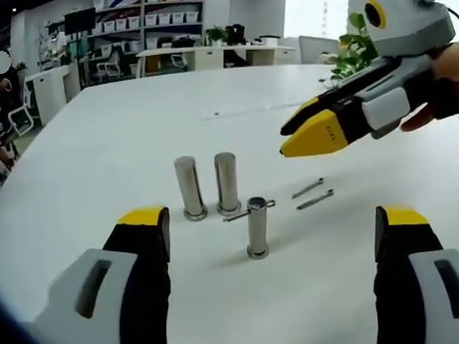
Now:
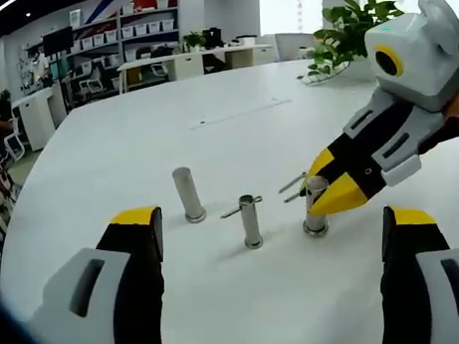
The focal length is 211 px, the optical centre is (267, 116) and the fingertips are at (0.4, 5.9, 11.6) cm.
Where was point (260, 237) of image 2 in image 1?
[265, 246]
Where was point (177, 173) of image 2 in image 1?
[180, 163]
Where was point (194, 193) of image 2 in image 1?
[196, 188]
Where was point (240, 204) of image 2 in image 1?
[248, 207]
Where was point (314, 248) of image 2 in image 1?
[318, 261]
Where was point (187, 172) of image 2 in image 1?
[191, 162]
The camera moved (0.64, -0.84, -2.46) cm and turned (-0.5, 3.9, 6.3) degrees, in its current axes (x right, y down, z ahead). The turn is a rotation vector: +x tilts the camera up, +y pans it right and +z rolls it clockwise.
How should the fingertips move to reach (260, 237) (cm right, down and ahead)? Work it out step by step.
In image 1: (265, 246)
Lens distortion: too large to triangulate
Depth by eye ~ 18.0 cm
Right of the camera ~ -0.7 cm
Down from the camera ~ 11.7 cm
From the fingertips = (right, down, depth) - fingertips = (-0.7, 11.7, 18.0) - (0.4, 5.9, 11.6) = (-1.1, 5.8, 6.4) cm
Between the fingers? no
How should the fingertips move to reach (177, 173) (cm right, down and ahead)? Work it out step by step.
In image 1: (180, 163)
Lens distortion: too large to triangulate
Depth by eye ~ 19.0 cm
Right of the camera ~ -8.9 cm
Down from the camera ~ 5.6 cm
From the fingertips = (right, down, depth) - fingertips = (-8.9, 5.6, 19.0) - (0.4, 5.9, 11.6) = (-9.3, -0.3, 7.4) cm
Between the fingers? no
